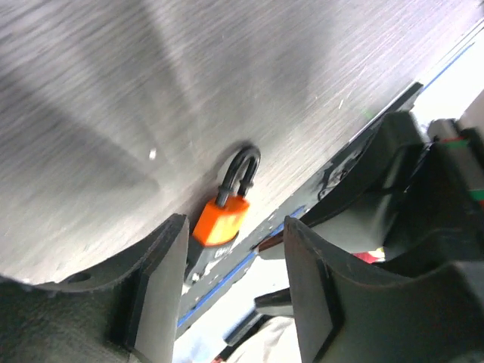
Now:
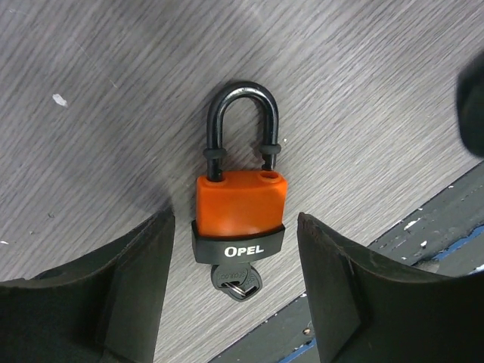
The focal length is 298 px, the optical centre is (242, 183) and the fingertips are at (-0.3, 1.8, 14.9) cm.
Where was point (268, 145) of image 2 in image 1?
[248, 183]
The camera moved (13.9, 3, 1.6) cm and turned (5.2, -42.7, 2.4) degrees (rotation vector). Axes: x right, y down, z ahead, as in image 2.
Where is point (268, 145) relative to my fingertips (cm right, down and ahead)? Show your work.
In image 1: (248, 183)
Lens distortion: small
Without the rotation = (248, 183) rotated by (-5.2, 42.7, -2.4) degrees = (530, 210)
Disparity in x = 530 - 268 = 262 px
Pixels from centre = 530 - 242 = 288 px
Depth = (focal length · move right - pixels from centre · move ahead) / disparity = (298 · 13.9 - 288 · 1.6) / 262 = (4142.2 - 460.8) / 262 = 3681.4 / 262 = 14.1 cm
Right of the camera = (x - centre x) · depth / focal length = (268 - 242) · 14.1 / 298 = 1.2 cm
Down from the camera = (y - centre y) · depth / focal length = (145 - 183) · 14.1 / 298 = -1.8 cm
Offset = (right, down, depth) - fingertips = (1.2, -1.8, 14.1) - (-0.3, 1.8, 14.9) = (1.5, -3.6, -0.8) cm
Is that point where the fingertips would close? no
